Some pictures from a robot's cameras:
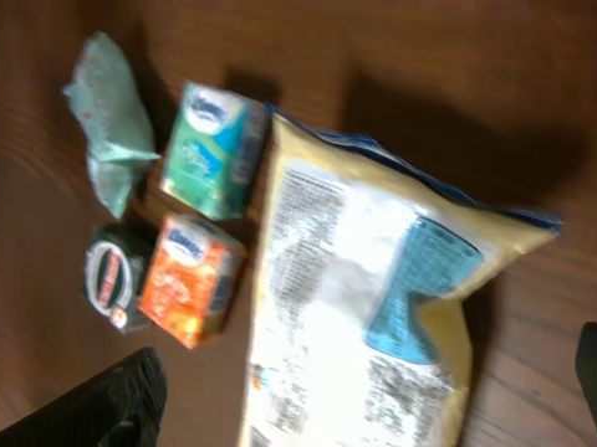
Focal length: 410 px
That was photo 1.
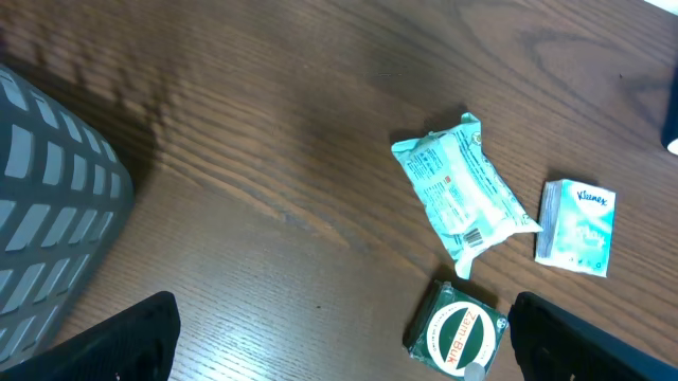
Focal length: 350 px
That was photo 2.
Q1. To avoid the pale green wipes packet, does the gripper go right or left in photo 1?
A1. right

